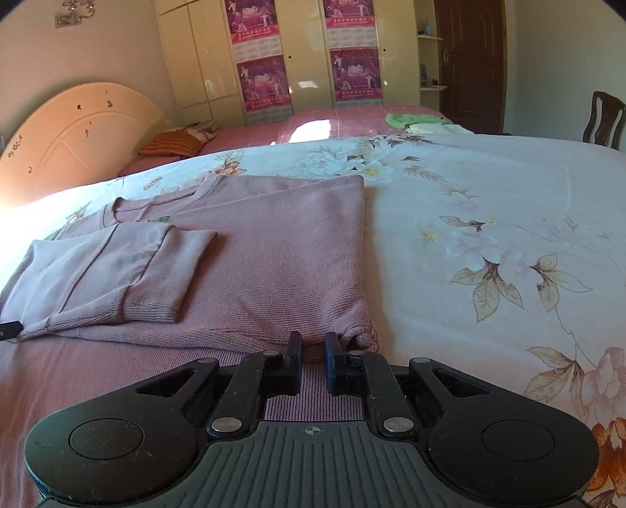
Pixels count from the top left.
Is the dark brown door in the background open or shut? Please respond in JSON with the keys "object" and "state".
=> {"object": "dark brown door", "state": "shut"}
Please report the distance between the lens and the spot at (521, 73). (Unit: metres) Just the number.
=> 1.89
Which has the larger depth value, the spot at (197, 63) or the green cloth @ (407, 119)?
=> spot at (197, 63)
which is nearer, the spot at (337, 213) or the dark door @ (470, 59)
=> spot at (337, 213)
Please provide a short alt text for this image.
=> A black gripper faces a pink garment on a floral bedspread in a bedroom.
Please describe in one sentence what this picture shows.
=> A black gripper is positioned over a partly folded pink ribbed garment lying on a white floral bedspread, in a bedroom with cream cupboards, a dark wooden door and a curved headboard in the background.
